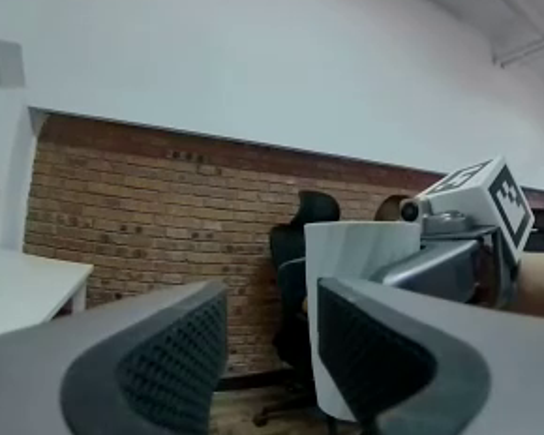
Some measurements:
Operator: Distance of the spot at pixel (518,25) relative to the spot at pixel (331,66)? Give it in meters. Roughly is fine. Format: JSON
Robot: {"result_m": 2.5}
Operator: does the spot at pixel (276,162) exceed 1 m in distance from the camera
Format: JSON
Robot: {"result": true}
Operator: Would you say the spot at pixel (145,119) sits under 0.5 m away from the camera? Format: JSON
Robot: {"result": false}
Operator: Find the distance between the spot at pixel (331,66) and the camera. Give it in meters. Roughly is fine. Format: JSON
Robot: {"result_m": 1.5}
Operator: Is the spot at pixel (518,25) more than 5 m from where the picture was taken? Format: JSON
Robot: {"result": false}
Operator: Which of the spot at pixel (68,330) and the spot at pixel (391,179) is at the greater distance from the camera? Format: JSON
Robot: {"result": "spot at pixel (391,179)"}
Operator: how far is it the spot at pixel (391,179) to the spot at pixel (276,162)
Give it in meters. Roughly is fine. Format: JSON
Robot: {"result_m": 0.9}
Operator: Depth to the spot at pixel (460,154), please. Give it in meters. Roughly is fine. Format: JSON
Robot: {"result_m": 2.0}
